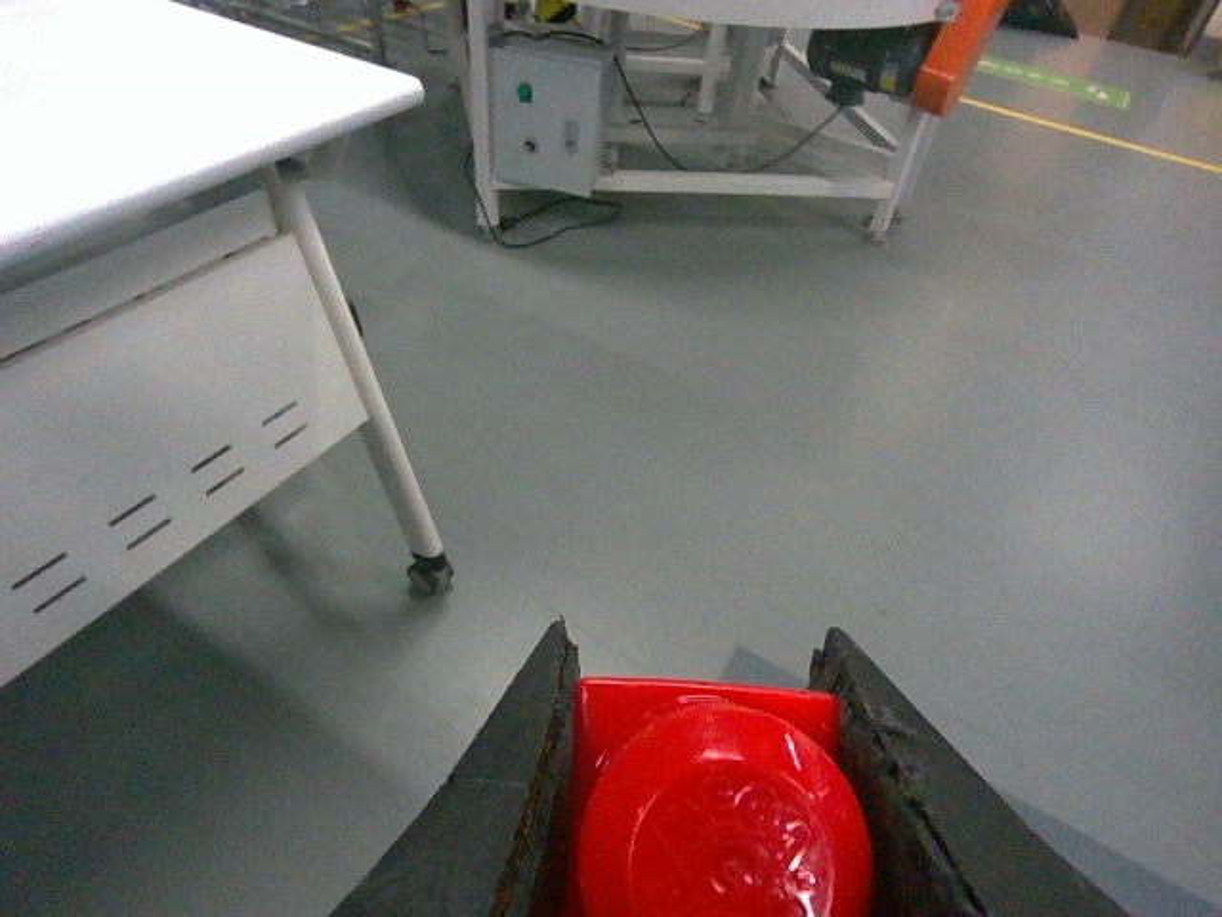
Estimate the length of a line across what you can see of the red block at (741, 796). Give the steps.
Physical size: about 2.7 cm
Endpoints: (573, 796), (854, 796)
Size in the image = 854 - 573 = 281 px
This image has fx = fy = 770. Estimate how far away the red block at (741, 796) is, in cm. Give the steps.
Depth = focal length * physical size / size in the image = 770 * 2.7 / 281 = 7.4 cm
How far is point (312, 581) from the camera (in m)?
1.232
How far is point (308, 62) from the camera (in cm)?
74.9
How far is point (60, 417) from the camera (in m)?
0.691
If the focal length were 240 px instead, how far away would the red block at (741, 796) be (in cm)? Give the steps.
Depth = focal length * physical size / size in the image = 240 * 2.7 / 281 = 2.3 cm
